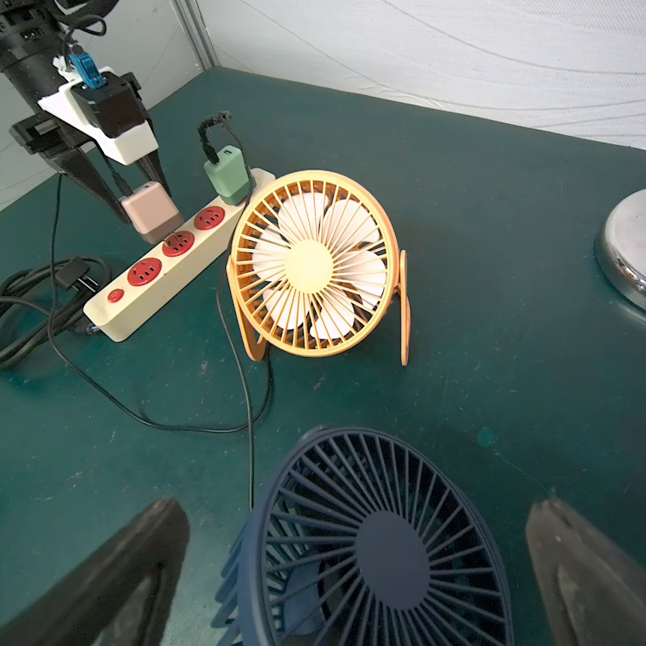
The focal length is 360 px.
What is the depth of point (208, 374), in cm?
34.4
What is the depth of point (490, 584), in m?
0.179
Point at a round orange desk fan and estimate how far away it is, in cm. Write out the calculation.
Pixel: (318, 261)
Edges: (228, 263), (406, 269)
Span in pixels = √((406 − 228)² + (269 − 263)²) = 178 px
True span ≈ 14.1 cm
Distance = focal length × true span / span in pixels = 360 × 14.1 / 178 = 28.5 cm
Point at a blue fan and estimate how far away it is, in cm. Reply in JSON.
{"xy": [365, 559], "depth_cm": 15.9}
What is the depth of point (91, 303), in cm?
38.0
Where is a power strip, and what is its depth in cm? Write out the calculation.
Pixel: (157, 276)
Edges: (98, 327), (237, 205)
Span in pixels = √((237 − 98)² + (327 − 205)²) = 185 px
True span ≈ 19.4 cm
Distance = focal length × true span / span in pixels = 360 × 19.4 / 185 = 37.8 cm
